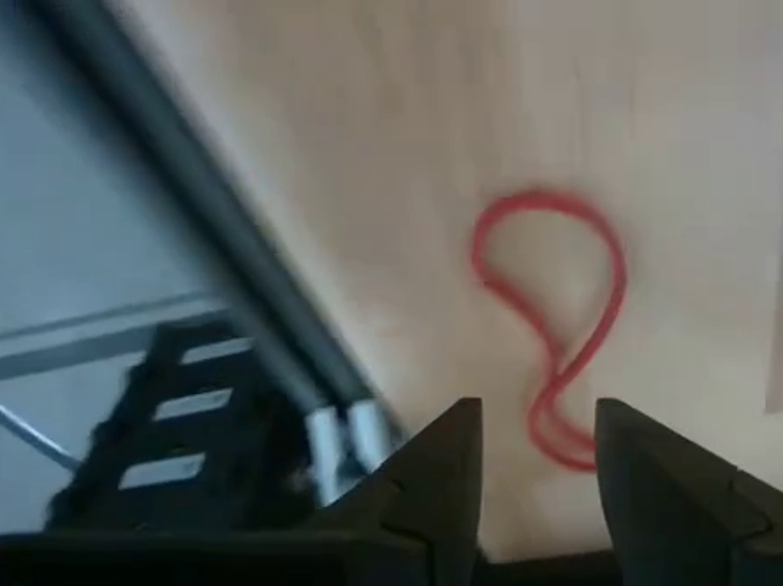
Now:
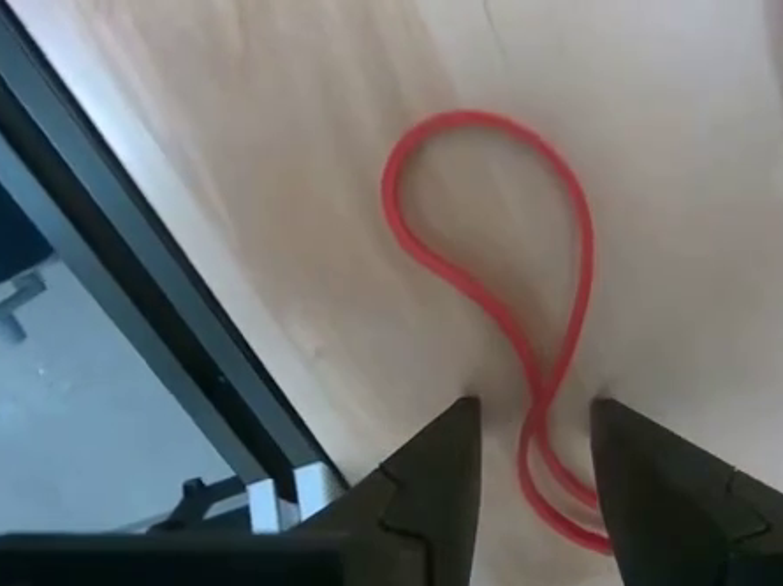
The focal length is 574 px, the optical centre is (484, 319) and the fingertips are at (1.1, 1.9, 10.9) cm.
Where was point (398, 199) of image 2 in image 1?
[480, 246]
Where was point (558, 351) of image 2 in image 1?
[577, 353]
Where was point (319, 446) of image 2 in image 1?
[371, 387]
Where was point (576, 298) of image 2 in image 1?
[600, 322]
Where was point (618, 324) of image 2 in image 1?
[625, 341]
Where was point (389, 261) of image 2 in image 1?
[462, 283]
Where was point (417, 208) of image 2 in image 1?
[494, 253]
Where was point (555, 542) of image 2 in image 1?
[546, 463]
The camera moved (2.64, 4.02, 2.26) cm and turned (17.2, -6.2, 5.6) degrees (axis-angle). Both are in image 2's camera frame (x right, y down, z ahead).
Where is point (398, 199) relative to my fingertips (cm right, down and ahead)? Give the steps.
In image 1: (480, 246)
Lens distortion: small
Corrected for the turn = (480, 246) rotated by (-17.2, 6.2, -5.6) degrees = (544, 417)
Disparity in y = 417 − 199 = 218 px
Pixels from centre = 417 − 319 = 98 px
Depth = (focal length × move down − pixels from centre × move ahead) ÷ disparity = (574 × 4.02 − 98 × 2.26) ÷ 218 = (2307.48 − 221.48) ÷ 218 = 2086 ÷ 218 = 9.6 cm
Right of the camera = (x − centre x) × depth ÷ focal length = (398 − 484) × 9.6 ÷ 574 = -1.4 cm
Down from the camera = (y − centre y) × depth ÷ focal length = (199 − 319) × 9.6 ÷ 574 = -2.0 cm
Offset = (right, down, depth) − fingertips = (-1.4, -2.0, 9.6) − (1.1, 1.9, 10.9) = (-2.5, -3.9, -1.3) cm
Would the fingertips close on that exact spot? no
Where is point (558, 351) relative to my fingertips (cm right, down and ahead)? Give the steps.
In image 1: (577, 353)
Lens distortion: small
Corrected for the turn = (577, 353) rotated by (-17.2, 6.2, -5.6) degrees = (663, 524)
Disparity in y = 524 − 351 = 173 px
Pixels from centre = 524 − 319 = 205 px
Depth = (focal length × move down − pixels from centre × move ahead) ÷ disparity = (574 × 4.02 − 205 × 2.26) ÷ 173 = (2307.48 − 463.3) ÷ 173 = 1844.18 ÷ 173 = 10.7 cm
Right of the camera = (x − centre x) × depth ÷ focal length = (558 − 484) × 10.7 ÷ 574 = 1.4 cm
Down from the camera = (y − centre y) × depth ÷ focal length = (351 − 319) × 10.7 ÷ 574 = 0.6 cm
Offset = (right, down, depth) − fingertips = (1.4, 0.6, 10.7) − (1.1, 1.9, 10.9) = (0.3, -1.3, -0.2) cm
Would the fingertips close on that exact spot? maybe
